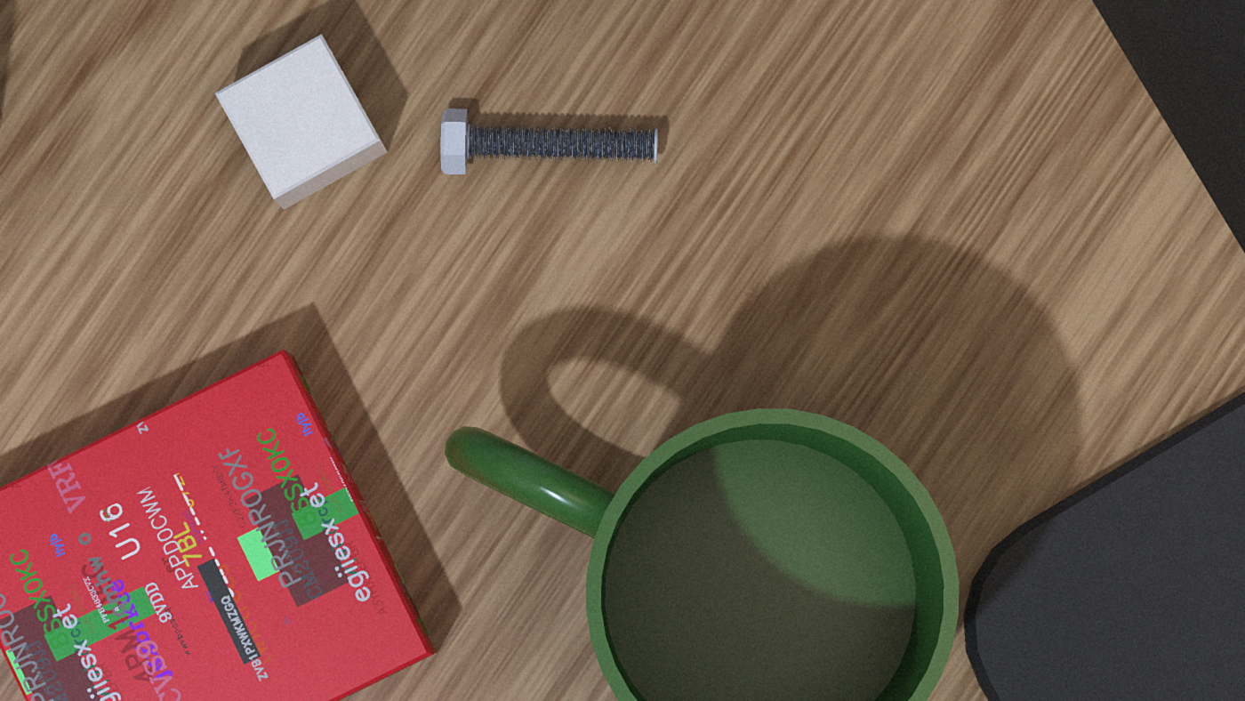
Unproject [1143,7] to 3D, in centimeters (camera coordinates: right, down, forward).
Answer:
(9.6, -6.3, 77.3)

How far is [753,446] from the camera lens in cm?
91.9

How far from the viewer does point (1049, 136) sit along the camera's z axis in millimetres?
927

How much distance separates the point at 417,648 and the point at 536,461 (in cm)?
6.8

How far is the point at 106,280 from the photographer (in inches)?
36.47

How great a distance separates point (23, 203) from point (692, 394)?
6.03 inches

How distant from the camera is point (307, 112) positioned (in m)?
0.90

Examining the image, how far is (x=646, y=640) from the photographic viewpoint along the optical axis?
91.7cm

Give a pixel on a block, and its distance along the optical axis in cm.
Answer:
(301, 122), 90.2 cm

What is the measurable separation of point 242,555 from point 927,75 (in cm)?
18.4

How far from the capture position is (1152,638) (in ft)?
2.99

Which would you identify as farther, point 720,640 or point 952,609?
point 720,640

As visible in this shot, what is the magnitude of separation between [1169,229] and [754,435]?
0.351 feet

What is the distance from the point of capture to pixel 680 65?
0.93m

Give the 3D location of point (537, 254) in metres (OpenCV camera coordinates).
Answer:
(-0.019, -0.021, 0.926)

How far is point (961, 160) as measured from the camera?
927 millimetres
